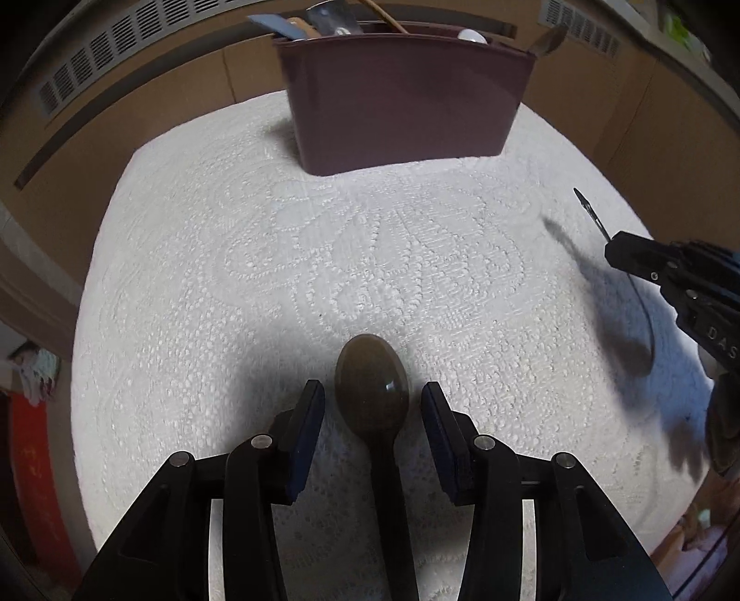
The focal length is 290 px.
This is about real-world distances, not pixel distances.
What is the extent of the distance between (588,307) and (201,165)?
333 mm

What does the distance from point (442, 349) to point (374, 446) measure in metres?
0.06

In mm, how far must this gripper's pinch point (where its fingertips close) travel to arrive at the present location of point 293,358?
39

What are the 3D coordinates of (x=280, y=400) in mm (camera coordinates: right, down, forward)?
(-42, 41, 123)

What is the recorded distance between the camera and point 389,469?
0.347ft

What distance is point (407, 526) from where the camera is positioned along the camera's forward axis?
0.10m

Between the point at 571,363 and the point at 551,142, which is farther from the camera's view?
the point at 551,142

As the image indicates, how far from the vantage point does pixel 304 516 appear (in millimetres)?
100

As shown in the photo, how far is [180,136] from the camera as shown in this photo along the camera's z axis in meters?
0.24

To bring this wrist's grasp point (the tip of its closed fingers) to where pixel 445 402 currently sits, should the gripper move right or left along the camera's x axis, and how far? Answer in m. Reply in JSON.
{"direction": "right", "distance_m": 0.028}

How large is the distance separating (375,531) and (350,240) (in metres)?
0.15

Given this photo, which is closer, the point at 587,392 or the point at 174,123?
the point at 587,392

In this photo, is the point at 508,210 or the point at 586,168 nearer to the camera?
the point at 508,210

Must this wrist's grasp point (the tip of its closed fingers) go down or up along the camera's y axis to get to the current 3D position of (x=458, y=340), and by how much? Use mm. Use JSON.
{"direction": "up", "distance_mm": 21}

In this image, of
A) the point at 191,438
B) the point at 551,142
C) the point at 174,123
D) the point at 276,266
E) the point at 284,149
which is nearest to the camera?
the point at 191,438

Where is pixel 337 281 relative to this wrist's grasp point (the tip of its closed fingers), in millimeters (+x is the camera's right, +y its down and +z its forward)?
(-17, -52, 20)

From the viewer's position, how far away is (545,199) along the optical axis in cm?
18.7

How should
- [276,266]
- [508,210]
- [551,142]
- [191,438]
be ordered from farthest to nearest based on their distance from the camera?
1. [551,142]
2. [508,210]
3. [276,266]
4. [191,438]

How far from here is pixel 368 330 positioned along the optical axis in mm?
139

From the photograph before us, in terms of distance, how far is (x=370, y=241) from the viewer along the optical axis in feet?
0.53

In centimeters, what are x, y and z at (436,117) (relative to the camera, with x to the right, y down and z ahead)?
(4.7, -13.9, 16.4)

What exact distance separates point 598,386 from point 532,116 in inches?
13.61

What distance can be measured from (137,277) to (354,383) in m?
0.17

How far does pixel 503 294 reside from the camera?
148 millimetres

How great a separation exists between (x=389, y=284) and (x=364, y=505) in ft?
0.36

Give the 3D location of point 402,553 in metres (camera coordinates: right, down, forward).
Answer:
(0.013, 0.100, 0.086)

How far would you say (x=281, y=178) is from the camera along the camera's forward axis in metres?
0.19
